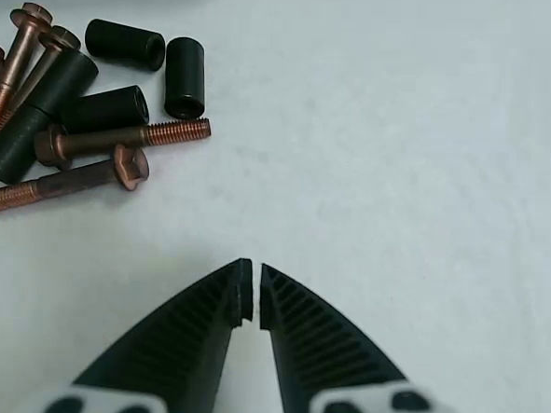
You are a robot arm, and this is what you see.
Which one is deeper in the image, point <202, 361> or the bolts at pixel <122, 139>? bolts at pixel <122, 139>
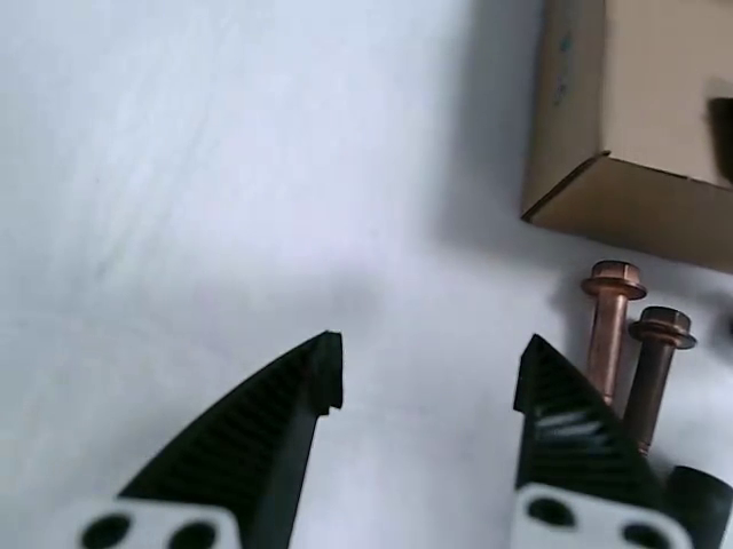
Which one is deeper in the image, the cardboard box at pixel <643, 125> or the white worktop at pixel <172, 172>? white worktop
